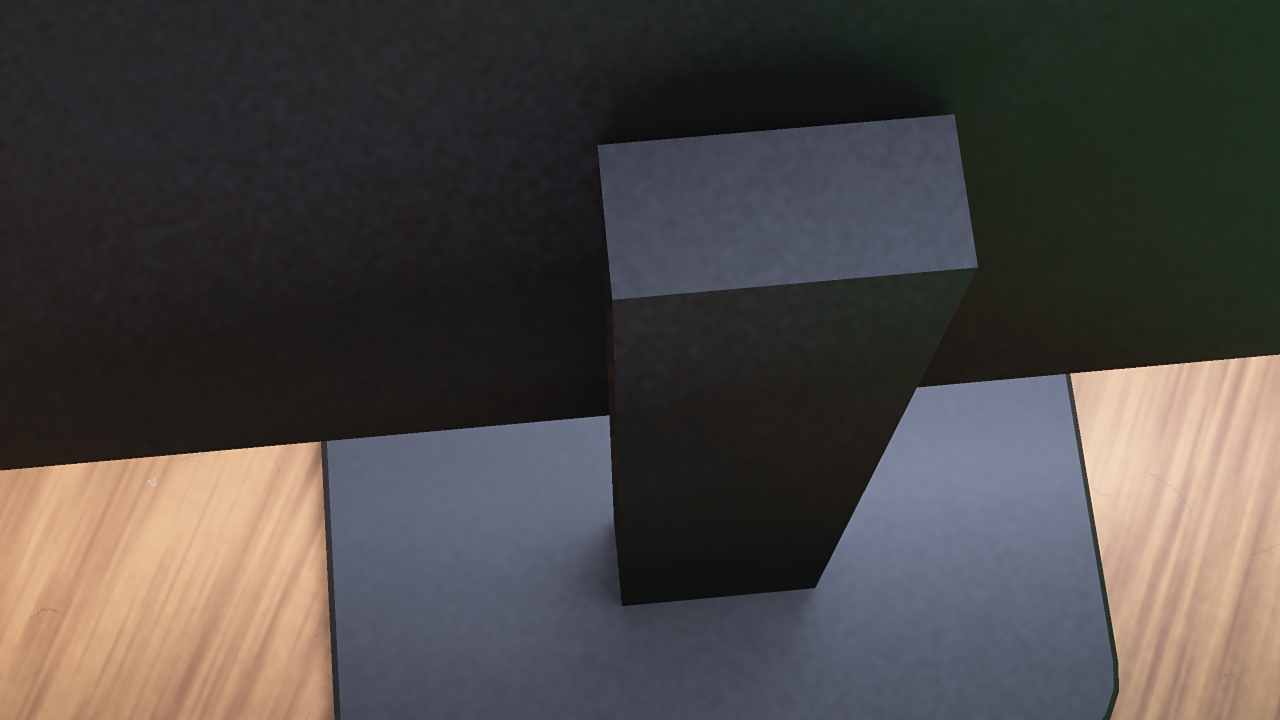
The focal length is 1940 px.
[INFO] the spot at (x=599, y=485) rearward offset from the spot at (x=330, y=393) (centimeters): 14.4
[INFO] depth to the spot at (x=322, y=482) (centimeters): 56.8
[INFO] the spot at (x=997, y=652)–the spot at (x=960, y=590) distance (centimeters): 2.0
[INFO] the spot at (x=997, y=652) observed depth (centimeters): 54.4
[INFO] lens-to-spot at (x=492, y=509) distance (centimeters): 55.5
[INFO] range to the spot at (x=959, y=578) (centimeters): 55.0
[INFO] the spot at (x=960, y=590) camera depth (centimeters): 54.9
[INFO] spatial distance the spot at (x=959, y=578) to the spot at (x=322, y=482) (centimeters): 18.6
